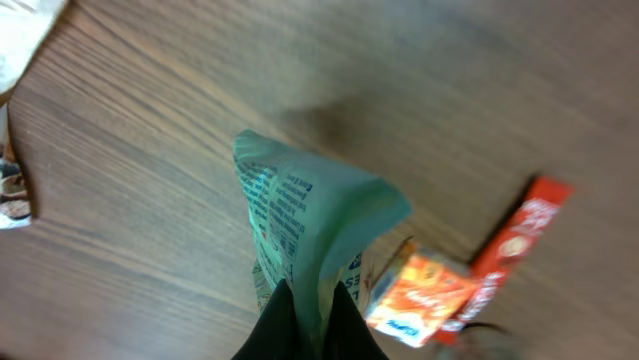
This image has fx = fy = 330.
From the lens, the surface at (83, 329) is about 311 mm away.
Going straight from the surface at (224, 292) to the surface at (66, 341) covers 180 mm.
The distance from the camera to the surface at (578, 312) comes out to 273 mm.
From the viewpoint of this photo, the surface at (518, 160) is 229 mm away.
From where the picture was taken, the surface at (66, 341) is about 318 mm away.
